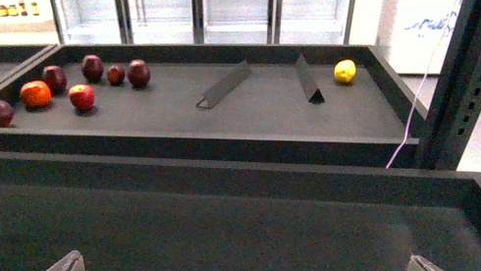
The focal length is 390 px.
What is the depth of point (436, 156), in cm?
74.3
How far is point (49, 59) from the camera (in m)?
1.381
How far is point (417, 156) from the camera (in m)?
0.782
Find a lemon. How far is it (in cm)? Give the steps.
Pixel: (347, 71)
Opposite edges: (345, 59), (345, 84)
Size in pixels = 84 − 59 = 25 px
True size ≈ 8.1 cm
Depth = focal length × true size ÷ size in pixels = 390 × 8.1 ÷ 25 = 126.4 cm
